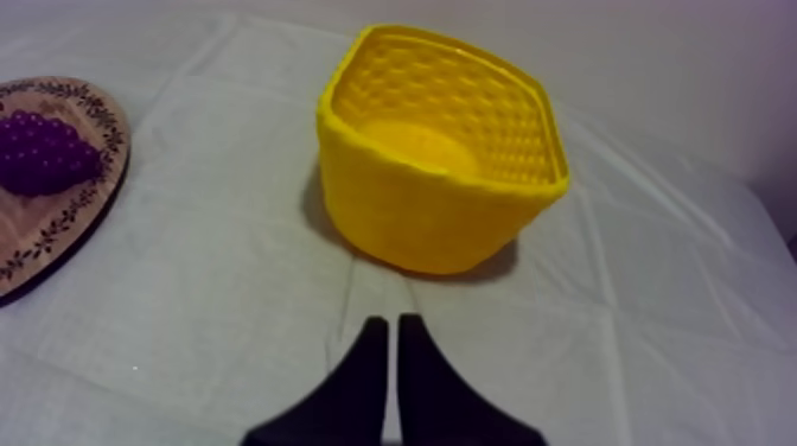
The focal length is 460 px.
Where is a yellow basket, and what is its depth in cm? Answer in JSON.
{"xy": [469, 193], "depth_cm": 27.2}
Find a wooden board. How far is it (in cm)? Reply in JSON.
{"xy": [48, 223], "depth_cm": 26.3}
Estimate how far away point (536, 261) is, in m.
0.397
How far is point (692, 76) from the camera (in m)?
0.599
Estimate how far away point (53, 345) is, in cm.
21.7
